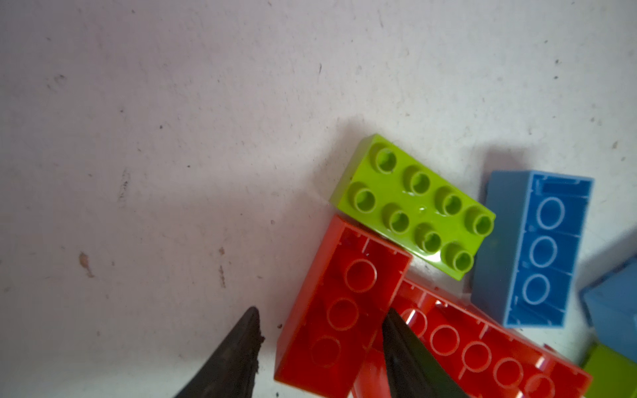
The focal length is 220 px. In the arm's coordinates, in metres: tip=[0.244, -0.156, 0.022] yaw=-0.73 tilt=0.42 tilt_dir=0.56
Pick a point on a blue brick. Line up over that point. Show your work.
Blue brick: at (527, 254)
Going straight down, the gripper lands at: (318, 324)
Error right in the picture ≈ 0.092 m
Error up in the picture ≈ 0.026 m
Picture right, in the arm's axes = (cos(yaw), sin(yaw)) = (cos(-0.73), sin(-0.73)) = (0.745, -0.667)
Picture up, in the arm's axes = (-sin(yaw), cos(yaw)) = (0.667, 0.745)
Move = error right · picture right + error up · picture up = 0.092 · (0.745, -0.667) + 0.026 · (0.667, 0.745) = (0.086, -0.042) m
New position = tip + move = (0.244, -0.156) + (0.086, -0.042) = (0.330, -0.198) m
Distance to move = √(0.086² + (-0.042)²) = 0.096 m
Lined up before the move (within 0.02 m)? 0.096 ≥ 0.02, so no
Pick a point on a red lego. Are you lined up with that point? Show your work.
Red lego: at (355, 277)
Going straight down, the gripper lands at: (318, 324)
Error right in the picture ≈ 0.014 m
Error up in the picture ≈ 0.020 m
Picture right, in the arm's axes = (cos(yaw), sin(yaw)) = (cos(-0.73), sin(-0.73)) = (0.745, -0.667)
Picture up, in the arm's axes = (-sin(yaw), cos(yaw)) = (0.667, 0.745)
Move = error right · picture right + error up · picture up = 0.014 · (0.745, -0.667) + 0.020 · (0.667, 0.745) = (0.024, 0.006) m
New position = tip + move = (0.244, -0.156) + (0.024, 0.006) = (0.268, -0.150) m
Distance to move = √(0.024² + 0.006²) = 0.025 m
Lined up (within 0.02 m)? 0.025 ≥ 0.02, so no
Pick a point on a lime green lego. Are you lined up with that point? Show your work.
Lime green lego: at (390, 192)
Going straight down, the gripper lands at: (318, 324)
Error right in the picture ≈ 0.029 m
Error up in the picture ≈ 0.052 m
Picture right, in the arm's axes = (cos(yaw), sin(yaw)) = (cos(-0.73), sin(-0.73)) = (0.745, -0.667)
Picture up, in the arm's axes = (-sin(yaw), cos(yaw)) = (0.667, 0.745)
Move = error right · picture right + error up · picture up = 0.029 · (0.745, -0.667) + 0.052 · (0.667, 0.745) = (0.056, 0.019) m
New position = tip + move = (0.244, -0.156) + (0.056, 0.019) = (0.300, -0.137) m
Distance to move = √(0.056² + 0.019²) = 0.059 m
Lined up (within 0.02 m)? 0.059 ≥ 0.02, so no
